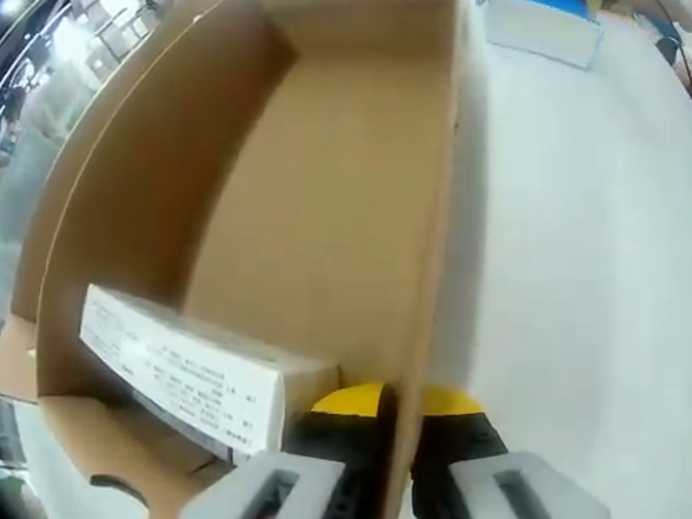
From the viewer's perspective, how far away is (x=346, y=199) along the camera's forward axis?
15.5cm

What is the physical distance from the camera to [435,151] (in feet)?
0.51

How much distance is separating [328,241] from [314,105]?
104 millimetres

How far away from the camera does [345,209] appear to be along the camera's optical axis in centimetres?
15.3

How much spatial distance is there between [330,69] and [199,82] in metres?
0.10

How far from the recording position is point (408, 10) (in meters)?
0.14

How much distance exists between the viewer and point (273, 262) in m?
0.15

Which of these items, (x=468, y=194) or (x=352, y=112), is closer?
(x=468, y=194)

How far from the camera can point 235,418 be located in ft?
0.23

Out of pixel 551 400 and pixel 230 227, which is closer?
pixel 551 400

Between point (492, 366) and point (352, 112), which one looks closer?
point (492, 366)

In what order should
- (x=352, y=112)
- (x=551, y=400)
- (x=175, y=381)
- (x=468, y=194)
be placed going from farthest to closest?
1. (x=352, y=112)
2. (x=468, y=194)
3. (x=551, y=400)
4. (x=175, y=381)

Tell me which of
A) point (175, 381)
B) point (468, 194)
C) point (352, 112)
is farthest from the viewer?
point (352, 112)

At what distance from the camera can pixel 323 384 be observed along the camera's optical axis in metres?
0.10

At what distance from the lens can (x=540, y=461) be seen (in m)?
0.05

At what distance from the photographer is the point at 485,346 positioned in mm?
121

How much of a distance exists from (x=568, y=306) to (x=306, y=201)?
0.15 metres

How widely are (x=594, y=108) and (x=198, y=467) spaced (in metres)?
0.33

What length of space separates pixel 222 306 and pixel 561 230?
19.2 centimetres

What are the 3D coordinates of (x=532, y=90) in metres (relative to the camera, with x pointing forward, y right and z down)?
(0.159, 0.134, -0.128)

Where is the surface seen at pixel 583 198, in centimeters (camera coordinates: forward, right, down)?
(12.8, 13.8, -3.7)

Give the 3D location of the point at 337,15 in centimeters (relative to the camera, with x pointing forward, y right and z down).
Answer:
(16.1, -1.5, -17.8)

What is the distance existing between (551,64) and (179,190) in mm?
303
